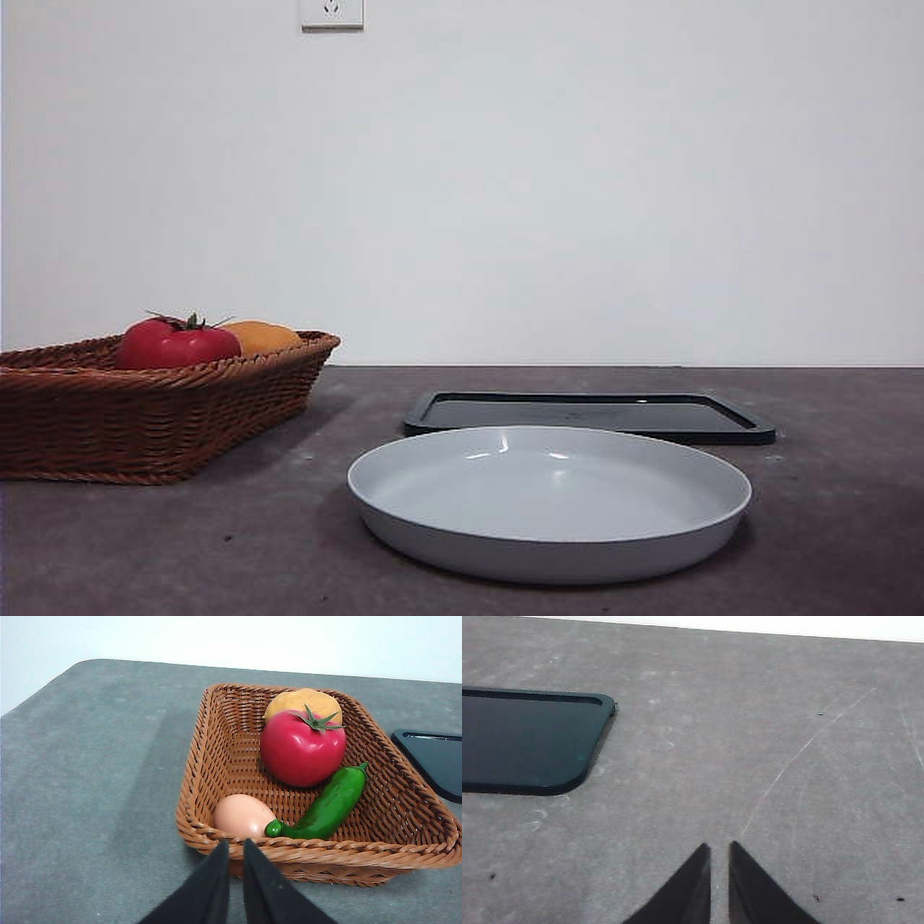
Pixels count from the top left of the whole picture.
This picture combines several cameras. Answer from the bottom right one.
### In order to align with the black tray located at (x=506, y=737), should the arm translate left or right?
left

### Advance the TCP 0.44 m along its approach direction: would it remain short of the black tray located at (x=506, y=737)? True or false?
false

